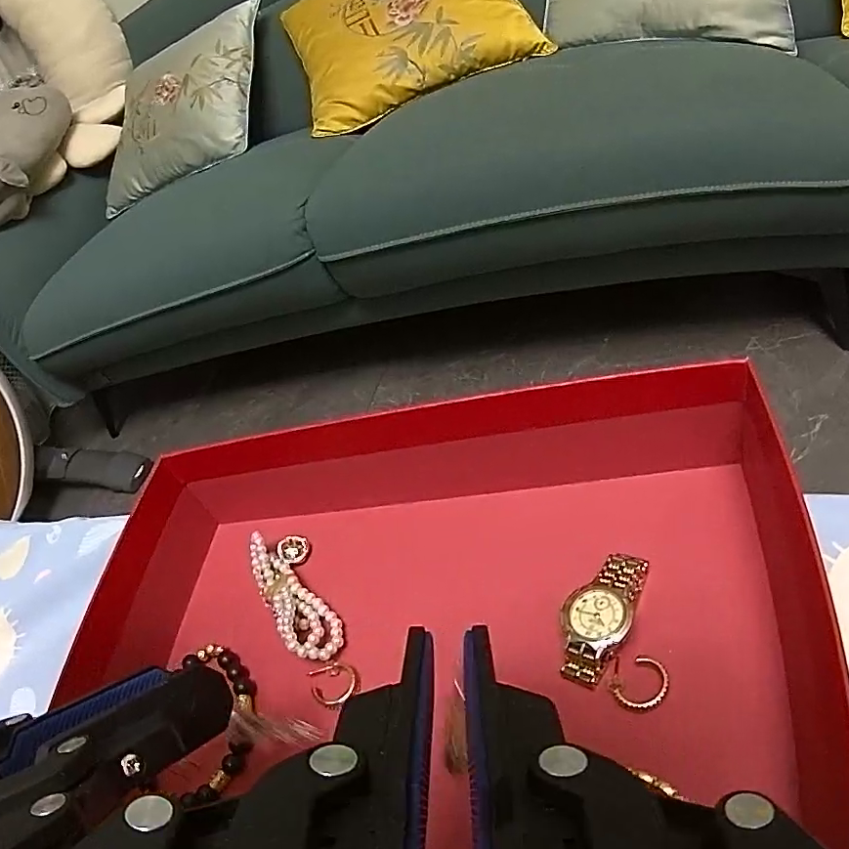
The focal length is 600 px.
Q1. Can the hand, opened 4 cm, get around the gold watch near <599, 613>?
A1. Yep.

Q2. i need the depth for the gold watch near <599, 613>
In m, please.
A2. About 0.17 m.

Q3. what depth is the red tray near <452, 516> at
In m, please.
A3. The red tray near <452, 516> sits about 0.23 m away.

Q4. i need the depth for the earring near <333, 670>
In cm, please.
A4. 21 cm, roughly.

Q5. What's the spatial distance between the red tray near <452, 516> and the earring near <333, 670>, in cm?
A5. They're about 8 cm apart.

